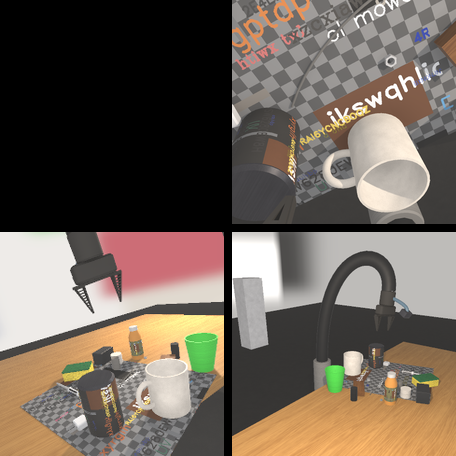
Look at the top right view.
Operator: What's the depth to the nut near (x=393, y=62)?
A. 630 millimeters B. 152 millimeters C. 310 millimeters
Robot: C
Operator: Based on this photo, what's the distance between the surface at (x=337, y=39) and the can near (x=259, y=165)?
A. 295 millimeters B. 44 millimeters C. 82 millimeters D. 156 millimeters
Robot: D
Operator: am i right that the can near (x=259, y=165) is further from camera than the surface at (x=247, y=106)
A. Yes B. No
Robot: B
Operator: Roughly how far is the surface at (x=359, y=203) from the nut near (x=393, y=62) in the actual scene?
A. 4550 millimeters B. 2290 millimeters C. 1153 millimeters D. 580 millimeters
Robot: C
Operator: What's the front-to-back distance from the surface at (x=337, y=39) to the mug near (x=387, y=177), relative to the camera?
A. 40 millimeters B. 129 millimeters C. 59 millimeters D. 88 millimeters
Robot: C
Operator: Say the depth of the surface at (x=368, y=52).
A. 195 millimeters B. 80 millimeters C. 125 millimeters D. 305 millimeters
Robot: D
